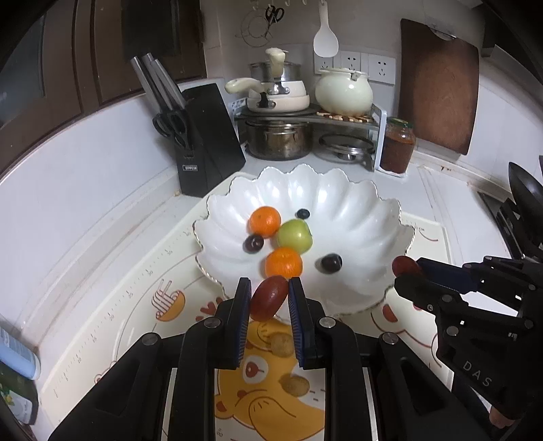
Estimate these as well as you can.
Q1. If the sauce jar were moved to the other side of the green apple, which way would it travel in the picture, right or left?
A1. left

Q2. To line the dark red oval fruit at (268, 297) up horizontally with the sauce jar in the image, which way should it not slide, right or left?
A2. left

